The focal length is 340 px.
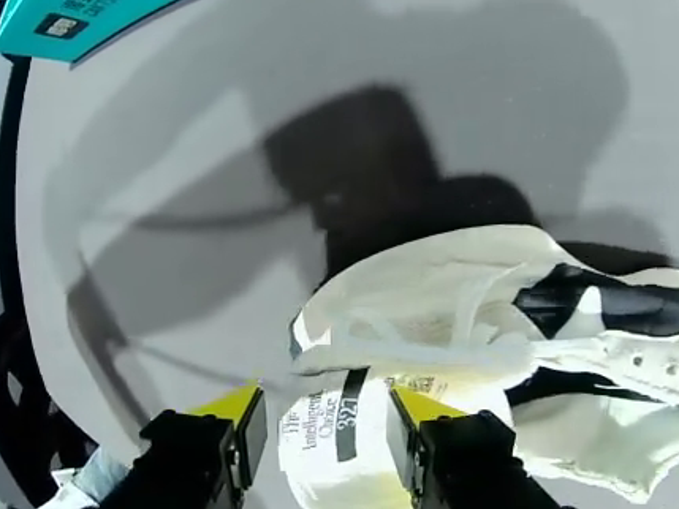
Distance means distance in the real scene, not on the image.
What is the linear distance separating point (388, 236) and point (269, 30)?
0.17 meters

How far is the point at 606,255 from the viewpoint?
0.494 ft

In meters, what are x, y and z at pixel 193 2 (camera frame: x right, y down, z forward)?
(-0.129, -0.226, 0.214)

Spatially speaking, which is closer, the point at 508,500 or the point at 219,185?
the point at 508,500

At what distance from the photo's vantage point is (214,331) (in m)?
0.26

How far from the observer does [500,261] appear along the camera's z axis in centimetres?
15.7

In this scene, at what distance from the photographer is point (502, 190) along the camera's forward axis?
0.17 meters

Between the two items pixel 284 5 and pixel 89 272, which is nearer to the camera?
pixel 284 5

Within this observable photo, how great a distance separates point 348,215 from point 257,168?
2.85 inches

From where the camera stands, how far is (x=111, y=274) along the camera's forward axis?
29.8 centimetres

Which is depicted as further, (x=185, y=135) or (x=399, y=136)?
(x=185, y=135)

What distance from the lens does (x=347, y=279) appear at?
166 mm

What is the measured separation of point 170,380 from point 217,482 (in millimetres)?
280

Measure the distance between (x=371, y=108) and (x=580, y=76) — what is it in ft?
0.43

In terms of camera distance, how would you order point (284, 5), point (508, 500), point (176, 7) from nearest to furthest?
point (508, 500), point (284, 5), point (176, 7)

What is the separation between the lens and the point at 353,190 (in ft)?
0.65

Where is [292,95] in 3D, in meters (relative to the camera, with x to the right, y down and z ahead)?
(-0.031, -0.104, 0.200)

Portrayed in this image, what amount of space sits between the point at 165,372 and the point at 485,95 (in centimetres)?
35.5

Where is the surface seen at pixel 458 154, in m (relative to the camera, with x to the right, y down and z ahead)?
(0.066, -0.057, 0.173)

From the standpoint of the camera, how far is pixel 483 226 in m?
0.17

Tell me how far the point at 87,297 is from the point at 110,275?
0.08 metres

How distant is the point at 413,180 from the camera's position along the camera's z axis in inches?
7.27

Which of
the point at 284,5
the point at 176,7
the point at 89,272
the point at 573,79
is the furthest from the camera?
the point at 89,272
